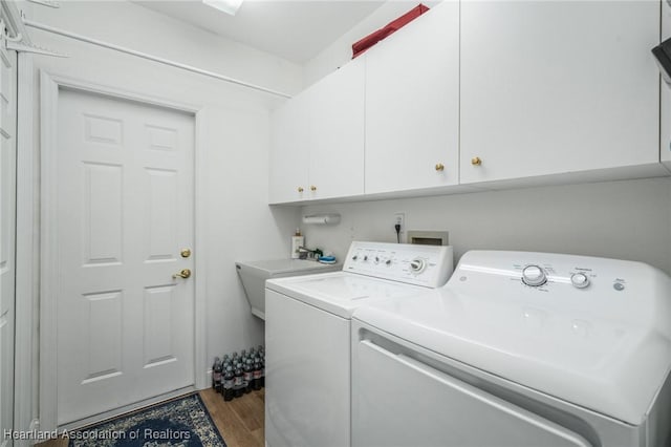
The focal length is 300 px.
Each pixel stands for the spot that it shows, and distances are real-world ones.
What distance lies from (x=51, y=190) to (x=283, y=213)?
5.06 feet

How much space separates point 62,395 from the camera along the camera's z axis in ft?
6.26

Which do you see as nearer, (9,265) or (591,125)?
(591,125)

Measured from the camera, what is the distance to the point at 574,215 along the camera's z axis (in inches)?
47.9

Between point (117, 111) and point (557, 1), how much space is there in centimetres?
244

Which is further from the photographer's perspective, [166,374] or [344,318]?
[166,374]

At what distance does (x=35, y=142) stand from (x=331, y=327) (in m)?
2.01

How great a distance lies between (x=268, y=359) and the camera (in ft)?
5.26

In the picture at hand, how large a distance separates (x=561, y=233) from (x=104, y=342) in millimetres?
2688

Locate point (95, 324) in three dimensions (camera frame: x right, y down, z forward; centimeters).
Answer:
(-157, 66, 200)

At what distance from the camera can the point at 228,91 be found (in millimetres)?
2443

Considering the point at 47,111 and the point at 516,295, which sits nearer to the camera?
the point at 516,295

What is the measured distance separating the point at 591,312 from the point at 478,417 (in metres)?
0.54

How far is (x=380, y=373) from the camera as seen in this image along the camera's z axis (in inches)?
37.1

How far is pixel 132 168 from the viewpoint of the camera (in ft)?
6.93

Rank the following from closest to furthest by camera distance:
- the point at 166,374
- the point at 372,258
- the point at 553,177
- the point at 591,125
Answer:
the point at 591,125
the point at 553,177
the point at 372,258
the point at 166,374

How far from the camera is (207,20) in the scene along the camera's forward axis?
2221 millimetres

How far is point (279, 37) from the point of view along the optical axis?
2.42m

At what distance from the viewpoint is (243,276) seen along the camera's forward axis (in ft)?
7.91

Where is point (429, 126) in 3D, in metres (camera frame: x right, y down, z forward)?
(0.41, -0.43, 1.34)

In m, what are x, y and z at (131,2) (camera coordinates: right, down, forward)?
(-1.36, -1.48, 2.04)

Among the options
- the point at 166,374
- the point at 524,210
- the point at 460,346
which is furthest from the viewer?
the point at 166,374

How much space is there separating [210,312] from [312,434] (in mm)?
1428
